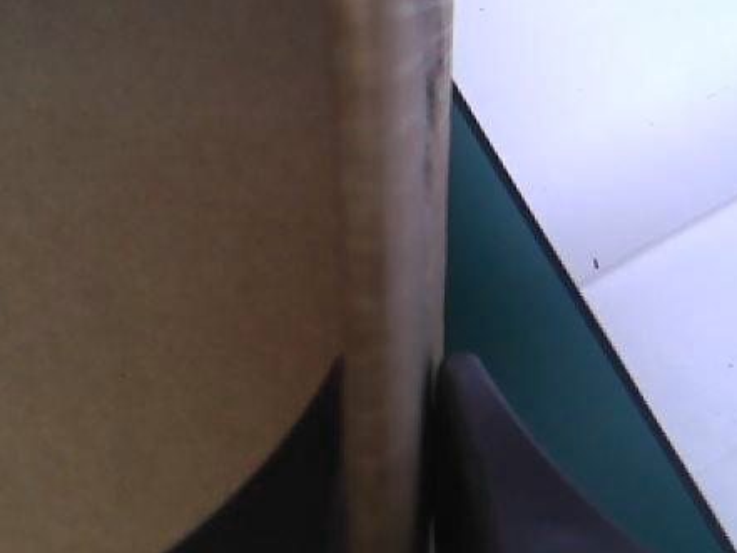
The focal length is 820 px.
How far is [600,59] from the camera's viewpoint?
0.31 meters

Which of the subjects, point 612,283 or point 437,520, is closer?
point 437,520

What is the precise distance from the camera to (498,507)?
82mm

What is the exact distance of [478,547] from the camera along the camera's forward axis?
0.08 m

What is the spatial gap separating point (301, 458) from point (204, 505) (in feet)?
0.39

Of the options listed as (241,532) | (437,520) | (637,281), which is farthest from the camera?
(637,281)

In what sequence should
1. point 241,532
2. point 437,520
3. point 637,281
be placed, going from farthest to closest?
1. point 637,281
2. point 437,520
3. point 241,532

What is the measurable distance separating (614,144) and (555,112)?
0.083 ft

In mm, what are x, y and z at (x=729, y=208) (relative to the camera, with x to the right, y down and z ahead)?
(133, -25, 301)

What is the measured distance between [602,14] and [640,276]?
10.0 centimetres

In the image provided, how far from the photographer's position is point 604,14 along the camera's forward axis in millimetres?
305

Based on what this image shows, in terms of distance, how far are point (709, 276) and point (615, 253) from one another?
0.03 m

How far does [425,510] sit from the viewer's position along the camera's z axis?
0.11 meters

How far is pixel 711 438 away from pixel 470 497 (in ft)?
0.82

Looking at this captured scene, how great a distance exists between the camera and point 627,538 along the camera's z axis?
7.8 centimetres

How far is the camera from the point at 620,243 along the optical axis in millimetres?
311

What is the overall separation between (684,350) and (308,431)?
24.0 centimetres

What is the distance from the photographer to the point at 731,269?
0.30m

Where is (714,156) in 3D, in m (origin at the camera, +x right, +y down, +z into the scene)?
(0.130, -0.045, 0.305)

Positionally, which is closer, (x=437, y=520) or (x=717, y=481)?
(x=437, y=520)

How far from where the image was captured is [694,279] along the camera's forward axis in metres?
0.30

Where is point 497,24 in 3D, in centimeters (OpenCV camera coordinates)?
(5.0, -9.7, 30.9)
